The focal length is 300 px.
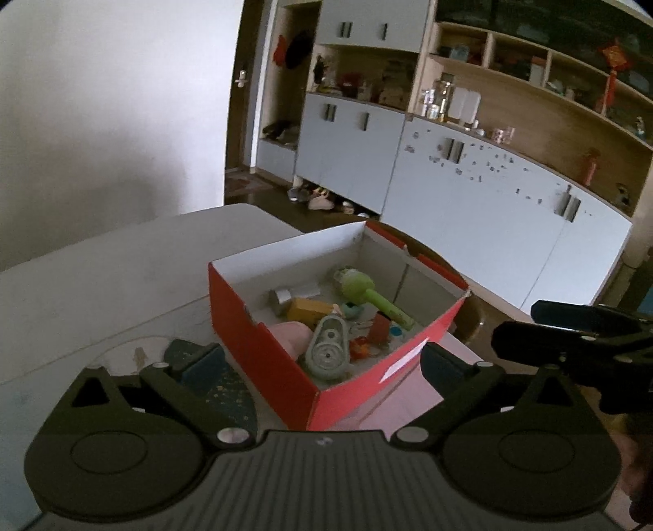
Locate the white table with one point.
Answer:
[102,266]

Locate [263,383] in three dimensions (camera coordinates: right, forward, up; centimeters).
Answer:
(-6.7, 30.4, -11.5)

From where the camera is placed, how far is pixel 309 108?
2268 millimetres

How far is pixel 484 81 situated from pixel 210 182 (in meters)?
1.812

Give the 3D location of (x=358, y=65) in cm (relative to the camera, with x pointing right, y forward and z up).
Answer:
(25.7, 208.4, 173.6)

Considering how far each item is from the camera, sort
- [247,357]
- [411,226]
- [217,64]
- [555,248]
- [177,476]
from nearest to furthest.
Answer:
[177,476] → [247,357] → [217,64] → [555,248] → [411,226]

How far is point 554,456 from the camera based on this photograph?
4.1 centimetres

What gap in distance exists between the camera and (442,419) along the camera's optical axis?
0.065 m

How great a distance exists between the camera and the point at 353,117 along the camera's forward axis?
203.9 cm

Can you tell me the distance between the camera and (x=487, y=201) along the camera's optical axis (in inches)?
62.51

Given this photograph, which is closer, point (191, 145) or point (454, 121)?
point (191, 145)

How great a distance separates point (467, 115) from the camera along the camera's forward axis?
1.691 m

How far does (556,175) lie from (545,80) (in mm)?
559

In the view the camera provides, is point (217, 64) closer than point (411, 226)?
Yes

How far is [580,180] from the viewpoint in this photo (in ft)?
4.302

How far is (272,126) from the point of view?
2.744 meters

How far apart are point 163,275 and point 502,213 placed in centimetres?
173.0

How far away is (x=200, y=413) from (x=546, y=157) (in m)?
2.100
